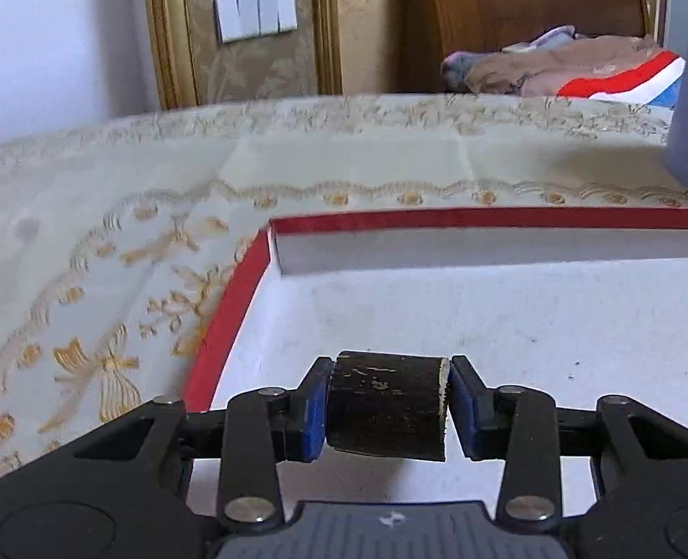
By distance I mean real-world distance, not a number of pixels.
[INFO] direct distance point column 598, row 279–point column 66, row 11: 0.916 meters
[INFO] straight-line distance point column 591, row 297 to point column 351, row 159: 0.239 meters
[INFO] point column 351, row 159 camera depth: 0.401 meters
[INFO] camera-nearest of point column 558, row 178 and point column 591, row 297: point column 591, row 297
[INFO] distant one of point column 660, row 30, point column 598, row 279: point column 660, row 30
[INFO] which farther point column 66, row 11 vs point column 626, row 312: point column 66, row 11
